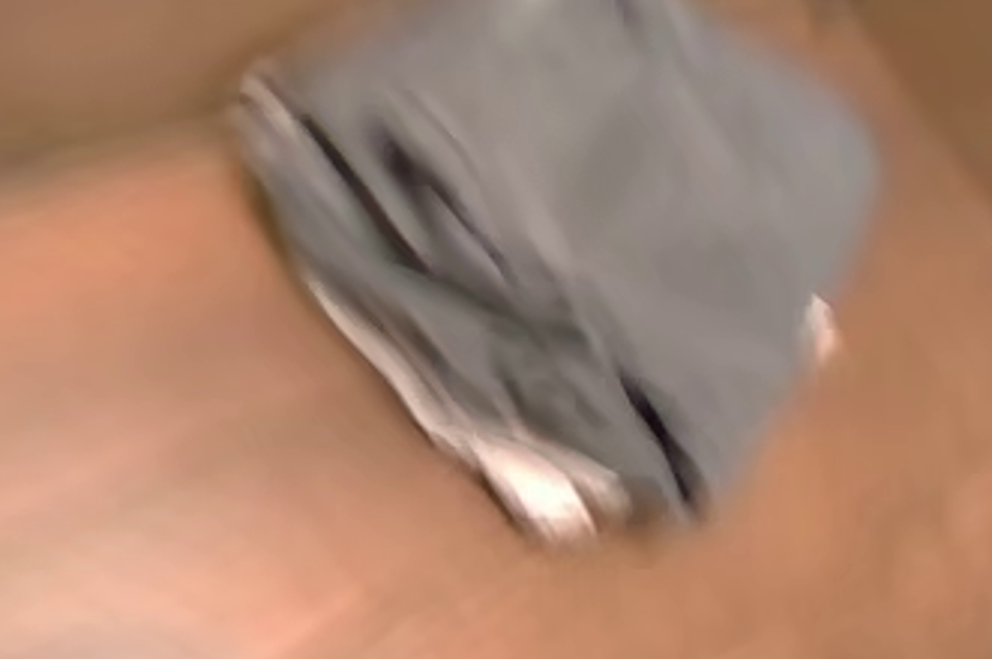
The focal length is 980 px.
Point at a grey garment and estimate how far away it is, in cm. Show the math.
Location: (567, 181)
Edge pixels: (381, 15), (788, 387)
Size in pixels = √((788 − 381)² + (387 − 15)²) = 551 px
Real size ≈ 27.8 cm
Depth = focal length × real size ÷ size in pixels = 980 × 27.8 ÷ 551 = 49.4 cm
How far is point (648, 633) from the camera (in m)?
0.499
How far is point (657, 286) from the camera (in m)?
0.469
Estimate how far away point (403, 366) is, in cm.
49.2
